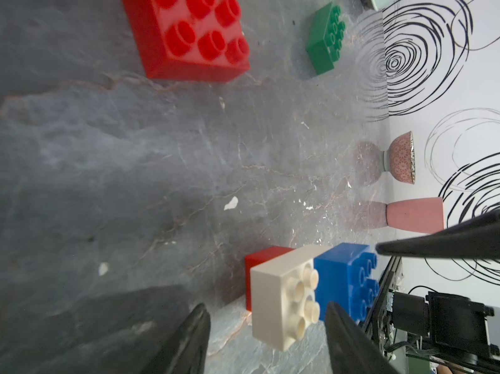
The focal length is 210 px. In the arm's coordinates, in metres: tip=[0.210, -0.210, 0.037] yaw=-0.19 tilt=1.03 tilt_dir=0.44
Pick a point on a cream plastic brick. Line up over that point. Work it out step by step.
Cream plastic brick: at (284, 279)
Spot straight below the gripper: (265, 308)
Gap right in the image ≈ 0.004 m
Gap up in the image ≈ 0.013 m
Image right, in the arm's axes = (cos(yaw), sin(yaw)) = (cos(-0.19), sin(-0.19)) = (0.982, -0.189)
Image up, in the arm's axes = (-sin(yaw), cos(yaw)) = (0.189, 0.982)
Move = gap right · image right + gap up · image up = 0.004 · (0.982, -0.189) + 0.013 · (0.189, 0.982) = (0.006, 0.012) m
Target = tip + move = (0.210, -0.210) + (0.006, 0.012) = (0.216, -0.198) m
Distance to move = √(0.006² + 0.012²) = 0.013 m
Lined up to begin with (within 0.02 m)? 0.013 < 0.02, so yes
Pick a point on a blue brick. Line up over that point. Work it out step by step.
Blue brick: at (344, 265)
Spot straight below the gripper: (265, 308)
Gap right in the image ≈ 0.034 m
Gap up in the image ≈ 0.015 m
Image right, in the arm's axes = (cos(yaw), sin(yaw)) = (cos(-0.19), sin(-0.19)) = (0.982, -0.189)
Image up, in the arm's axes = (-sin(yaw), cos(yaw)) = (0.189, 0.982)
Move = gap right · image right + gap up · image up = 0.034 · (0.982, -0.189) + 0.015 · (0.189, 0.982) = (0.036, 0.008) m
Target = tip + move = (0.210, -0.210) + (0.036, 0.008) = (0.246, -0.202) m
Distance to move = √(0.036² + 0.008²) = 0.037 m
Lined up to begin with (within 0.02 m)? 0.037 ≥ 0.02, so no
